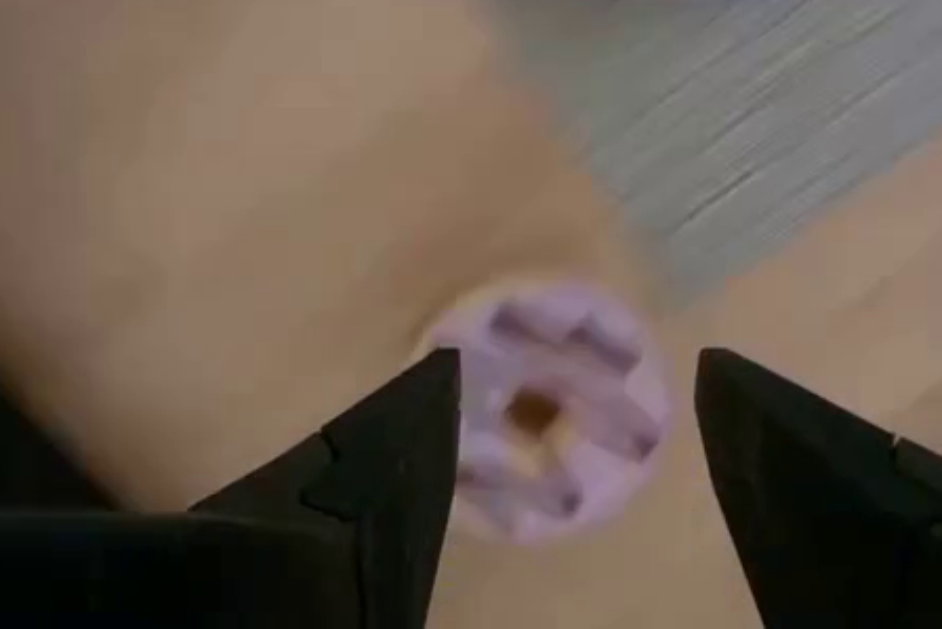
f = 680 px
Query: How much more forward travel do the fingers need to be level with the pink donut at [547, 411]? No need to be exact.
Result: About 7 centimetres, forward only.
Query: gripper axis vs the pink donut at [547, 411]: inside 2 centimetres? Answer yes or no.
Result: no
